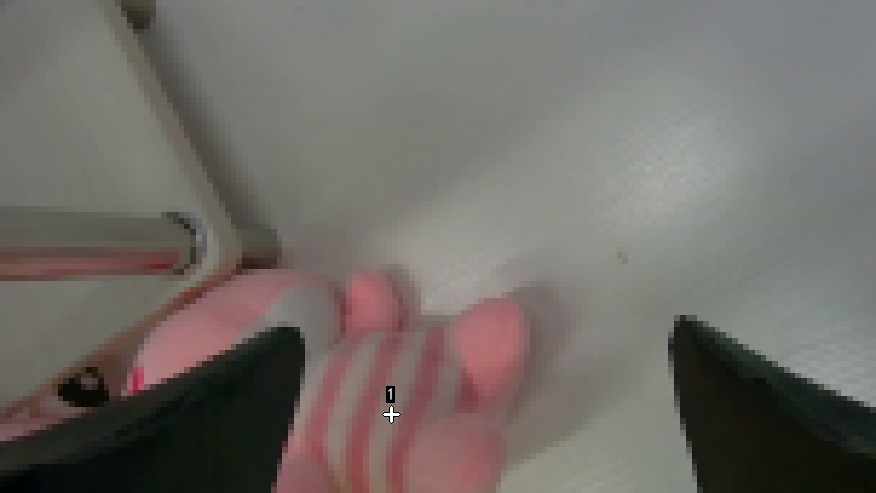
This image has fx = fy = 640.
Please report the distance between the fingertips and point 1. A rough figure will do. roughly 0.12 m
